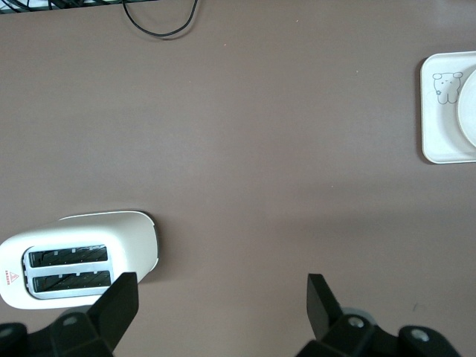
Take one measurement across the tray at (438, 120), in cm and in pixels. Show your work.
Actual span ~ 22.0 cm
Edge pixels: (448, 53), (448, 162)
Span in the image = 162 - 53 = 109 px
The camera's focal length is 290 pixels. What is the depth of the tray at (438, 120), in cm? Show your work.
Distance = focal length * actual span / span in the image = 290 * 22.0 / 109 = 58.5 cm
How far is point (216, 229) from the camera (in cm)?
61.2
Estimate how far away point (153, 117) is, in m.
0.602
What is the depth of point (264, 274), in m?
0.614
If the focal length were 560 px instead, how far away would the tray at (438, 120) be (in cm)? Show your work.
Distance = focal length * actual span / span in the image = 560 * 22.0 / 109 = 113.0 cm
